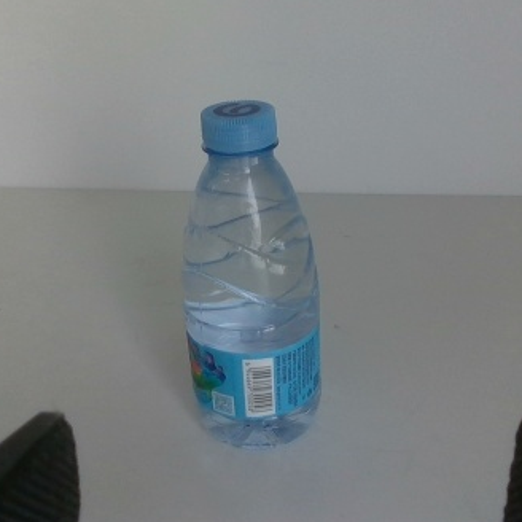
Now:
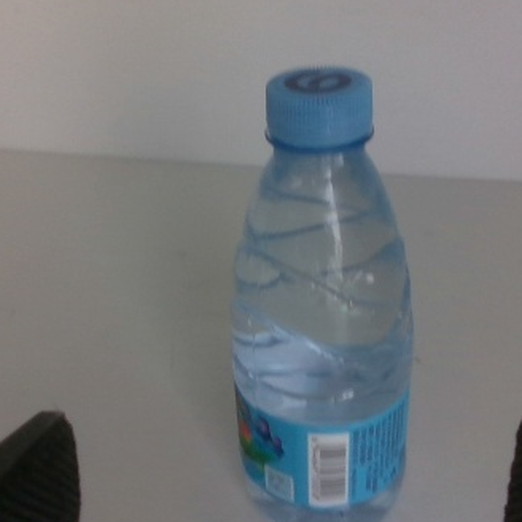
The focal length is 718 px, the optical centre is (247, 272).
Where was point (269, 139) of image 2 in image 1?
[204, 149]
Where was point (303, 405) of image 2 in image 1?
[237, 338]
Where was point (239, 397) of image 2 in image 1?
[190, 342]
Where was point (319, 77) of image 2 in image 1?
[237, 106]
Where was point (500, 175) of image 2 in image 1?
[400, 187]
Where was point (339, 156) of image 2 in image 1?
[255, 158]
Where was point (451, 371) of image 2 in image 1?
[357, 333]
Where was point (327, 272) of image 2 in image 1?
[249, 240]
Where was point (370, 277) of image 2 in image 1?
[280, 243]
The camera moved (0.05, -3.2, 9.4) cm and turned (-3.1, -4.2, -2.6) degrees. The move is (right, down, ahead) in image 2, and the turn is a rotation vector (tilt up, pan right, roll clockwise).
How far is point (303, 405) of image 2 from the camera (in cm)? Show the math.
Match in image 1: (237, 338)
Lens distortion: small
Corrected for the turn = (237, 338) rotated by (3.1, 4.2, 2.6) degrees = (288, 300)
Parallax in y = 300 - 405 = -105 px
Pixels from centre = 300 - 272 = 28 px
Depth = (focal length * move down - pixels from centre * move ahead) / parallax = (718 * (-3.2) - 28 * 9.4) / (-105) = (-2297.6 - 263.2) / (-105) = -2560.8 / (-105) = 24.4 cm
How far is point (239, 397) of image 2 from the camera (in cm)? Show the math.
Match in image 1: (190, 342)
Lens distortion: small
Corrected for the turn = (190, 342) rotated by (3.1, 4.2, 2.6) degrees = (241, 301)
Parallax in y = 301 - 397 = -96 px
Pixels from centre = 301 - 272 = 29 px
Depth = (focal length * move down - pixels from centre * move ahead) / parallax = (718 * (-3.2) - 29 * 9.4) / (-96) = (-2297.6 - 272.6) / (-96) = -2570.2 / (-96) = 26.8 cm
